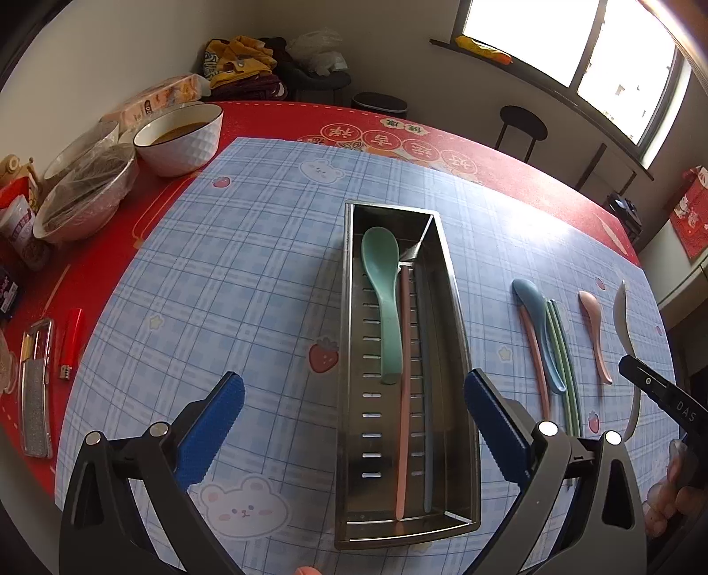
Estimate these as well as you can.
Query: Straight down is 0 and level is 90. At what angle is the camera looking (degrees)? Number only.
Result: 34
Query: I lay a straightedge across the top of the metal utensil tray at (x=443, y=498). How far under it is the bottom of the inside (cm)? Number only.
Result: 3.9
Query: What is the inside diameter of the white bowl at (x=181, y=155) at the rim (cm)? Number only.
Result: 14.2
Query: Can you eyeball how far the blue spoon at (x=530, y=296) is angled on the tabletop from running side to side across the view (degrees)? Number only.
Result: 83
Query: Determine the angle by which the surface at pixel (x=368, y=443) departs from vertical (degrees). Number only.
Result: 89
